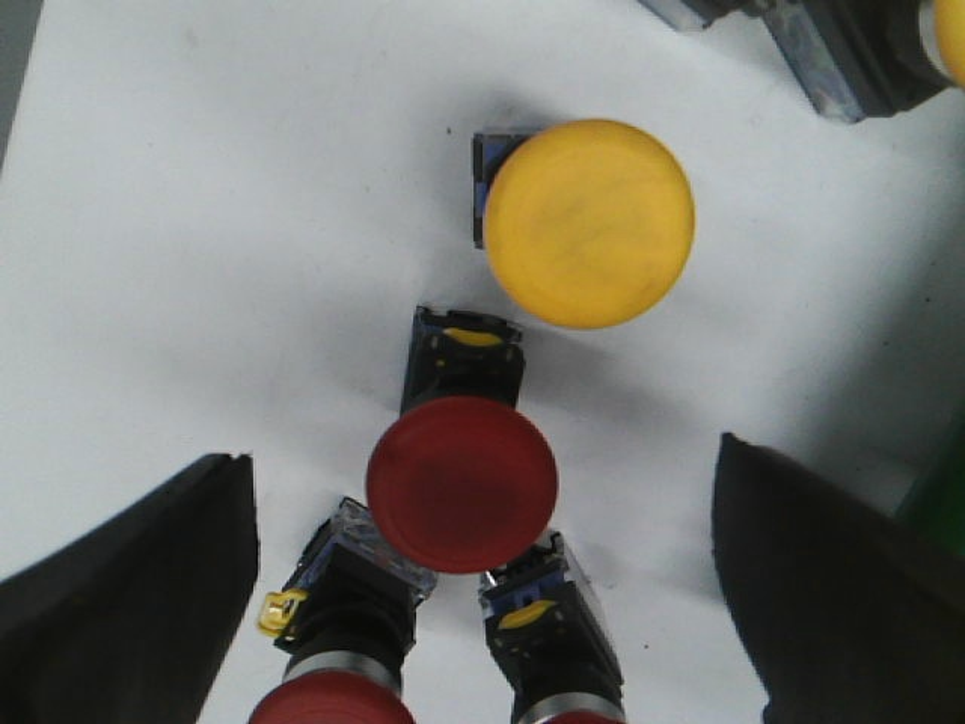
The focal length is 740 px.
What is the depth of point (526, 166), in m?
0.128
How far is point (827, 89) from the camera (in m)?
0.186
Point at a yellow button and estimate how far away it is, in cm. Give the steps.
Pixel: (588, 233)
Edge pixels: (484, 223), (694, 223)
Size in pixels = 694 - 484 = 210 px
Actual size: about 3.7 cm
Depth = focal length * actual size / size in pixels = 740 * 3.7 / 210 = 13.0 cm
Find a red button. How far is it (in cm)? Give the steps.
Pixel: (463, 468)
Edge pixels: (367, 484), (557, 484)
Size in pixels = 557 - 367 = 190 px
Actual size: about 3.8 cm
Depth = focal length * actual size / size in pixels = 740 * 3.8 / 190 = 14.8 cm
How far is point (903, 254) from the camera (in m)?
0.213
